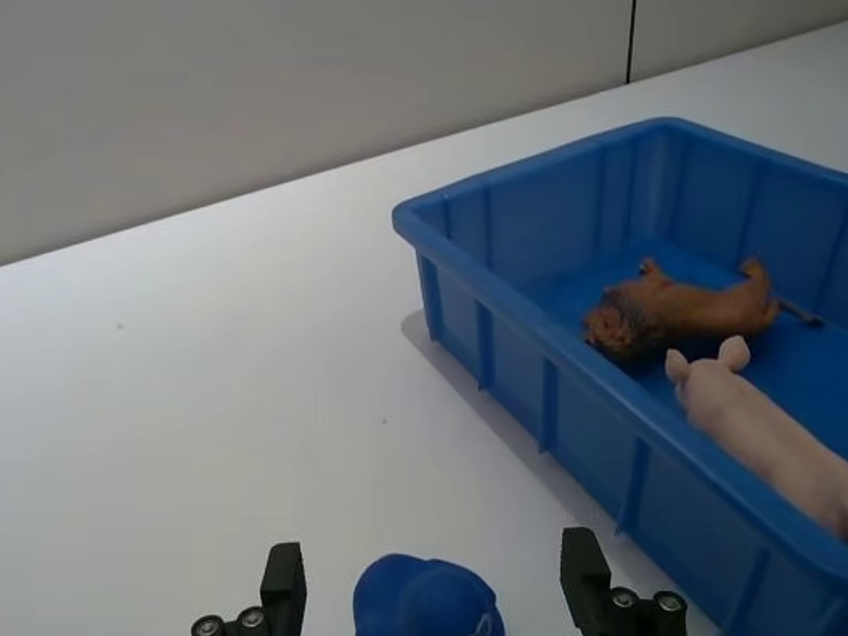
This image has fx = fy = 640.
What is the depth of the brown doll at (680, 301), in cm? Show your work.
Physical size ≈ 8.5 cm
Opposite edges: (583, 321), (769, 284)
Size in pixels = √((769 − 583)² + (321 − 284)²) = 190 px
Depth = focal length × physical size ÷ size in pixels = 640 × 8.5 ÷ 190 = 28.6 cm
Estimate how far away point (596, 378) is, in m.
0.188
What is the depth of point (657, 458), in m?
0.187
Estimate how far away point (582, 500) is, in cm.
23.8
